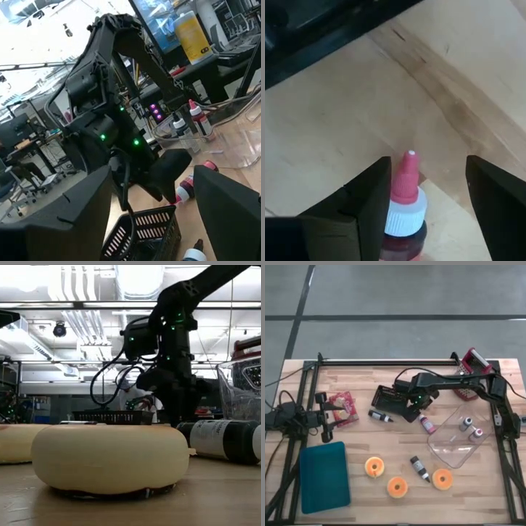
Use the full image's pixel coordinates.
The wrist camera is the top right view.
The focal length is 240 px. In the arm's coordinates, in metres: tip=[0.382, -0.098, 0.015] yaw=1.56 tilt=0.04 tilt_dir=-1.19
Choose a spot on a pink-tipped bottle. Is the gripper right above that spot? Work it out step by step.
Pink-tipped bottle: pixel (400, 210)
Where the gripper would land: (432, 147)
Gap right in the picture ≈ -0.016 m
Gap up in the picture ≈ -0.025 m
Picture right, in the arm's axes = (cos(yaw), sin(yaw)) = (cos(1.56), sin(1.56)) = (0.011, 1.000)
Picture up, in the arm's axes = (-sin(yaw), cos(yaw)) = (-1.000, 0.011)
Move = gap right × picture right + gap up × picture up = -0.016 × (0.011, 1.000) + (-0.025) × (-1.000, 0.011) = (0.025, -0.016) m
Target = tip + move = (0.382, -0.098) + (0.025, -0.016) = (0.407, -0.114) m
Length of the move = √(0.025² + (-0.016)²) = 0.030 m
Lined up (within 0.02 m)? 0.030 ≥ 0.02, so no
